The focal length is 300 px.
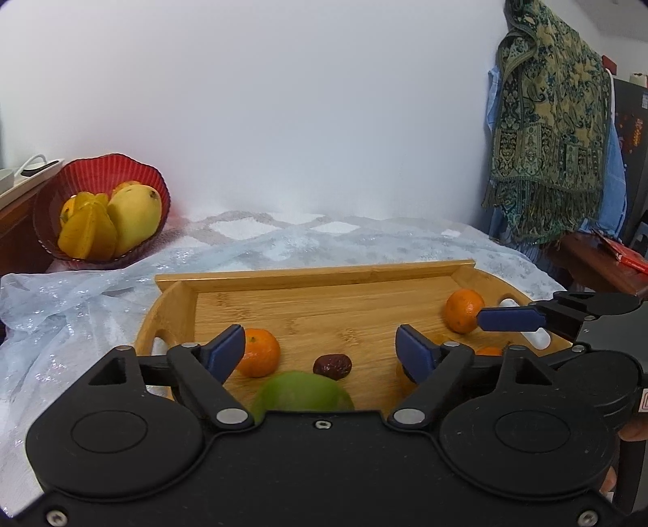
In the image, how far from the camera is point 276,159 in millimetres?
541

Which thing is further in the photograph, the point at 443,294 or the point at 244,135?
the point at 244,135

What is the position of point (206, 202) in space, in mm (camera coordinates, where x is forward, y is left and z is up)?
(540, 220, 101)

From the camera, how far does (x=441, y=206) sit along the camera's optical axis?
2.293ft

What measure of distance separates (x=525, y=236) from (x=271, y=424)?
28.70 inches

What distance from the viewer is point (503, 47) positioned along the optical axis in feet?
1.634

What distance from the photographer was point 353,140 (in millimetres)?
563

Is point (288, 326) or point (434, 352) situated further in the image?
point (288, 326)

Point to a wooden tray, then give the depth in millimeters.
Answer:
(324,275), 312 millimeters

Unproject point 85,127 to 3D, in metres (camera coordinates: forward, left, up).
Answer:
(0.388, 0.435, 0.235)

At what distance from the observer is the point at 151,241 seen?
1.160 feet

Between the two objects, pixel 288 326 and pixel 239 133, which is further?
pixel 239 133

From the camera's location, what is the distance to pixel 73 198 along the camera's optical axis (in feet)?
1.018

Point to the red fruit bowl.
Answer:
(118, 170)

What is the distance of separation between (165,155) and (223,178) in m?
0.121

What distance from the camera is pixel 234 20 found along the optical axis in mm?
388

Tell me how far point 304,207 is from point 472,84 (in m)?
0.489

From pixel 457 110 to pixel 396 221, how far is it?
0.305 m

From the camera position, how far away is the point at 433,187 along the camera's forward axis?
0.665 meters

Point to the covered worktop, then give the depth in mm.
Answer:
(101,292), 248 mm
